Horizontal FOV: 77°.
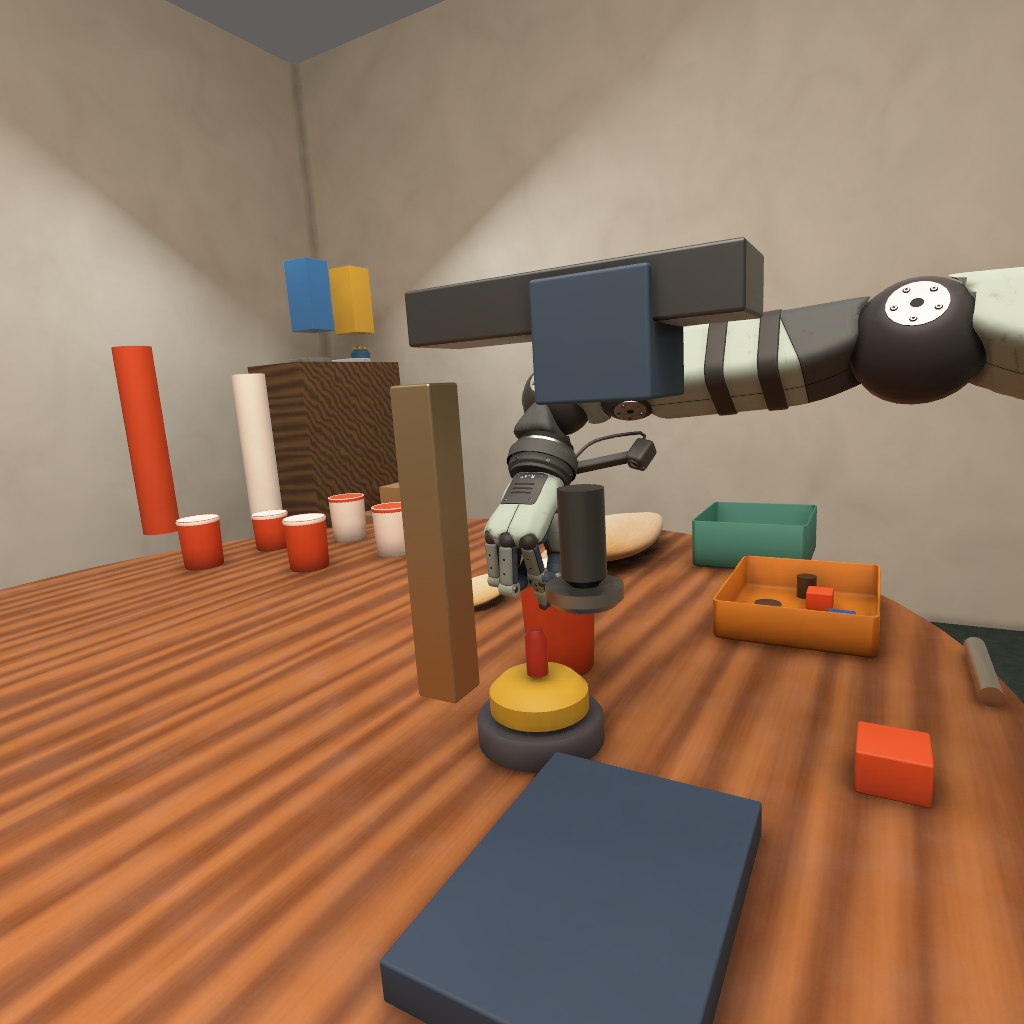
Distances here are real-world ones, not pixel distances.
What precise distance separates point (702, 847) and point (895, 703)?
325 millimetres

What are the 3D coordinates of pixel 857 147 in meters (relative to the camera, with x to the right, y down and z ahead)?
(1.352, -1.426, 2.521)

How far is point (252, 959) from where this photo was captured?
378mm

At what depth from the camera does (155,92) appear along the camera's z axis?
10.061 ft

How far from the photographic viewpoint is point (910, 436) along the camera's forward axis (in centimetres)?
262.0

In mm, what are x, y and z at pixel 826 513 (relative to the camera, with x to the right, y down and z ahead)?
(1381, 7, 2829)

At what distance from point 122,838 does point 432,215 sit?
11.624 ft

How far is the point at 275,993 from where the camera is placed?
1.166 feet

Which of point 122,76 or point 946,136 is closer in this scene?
point 946,136

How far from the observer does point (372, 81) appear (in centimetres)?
352.6

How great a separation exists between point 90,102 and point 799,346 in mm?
3531

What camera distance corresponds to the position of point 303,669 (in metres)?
0.783

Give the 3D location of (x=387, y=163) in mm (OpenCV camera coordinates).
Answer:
(-692, -1936, 3580)

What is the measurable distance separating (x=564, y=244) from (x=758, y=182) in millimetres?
908

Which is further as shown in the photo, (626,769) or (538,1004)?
(626,769)

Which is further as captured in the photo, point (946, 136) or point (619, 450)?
point (619, 450)

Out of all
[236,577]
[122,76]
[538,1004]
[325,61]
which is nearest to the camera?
[538,1004]

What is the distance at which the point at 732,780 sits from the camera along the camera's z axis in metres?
0.517

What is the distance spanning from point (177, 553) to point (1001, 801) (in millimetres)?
1495

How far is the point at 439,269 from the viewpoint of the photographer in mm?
3548

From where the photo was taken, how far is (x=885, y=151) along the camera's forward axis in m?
2.480

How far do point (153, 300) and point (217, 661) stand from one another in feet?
9.531

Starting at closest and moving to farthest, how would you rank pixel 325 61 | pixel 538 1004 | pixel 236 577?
pixel 538 1004
pixel 236 577
pixel 325 61
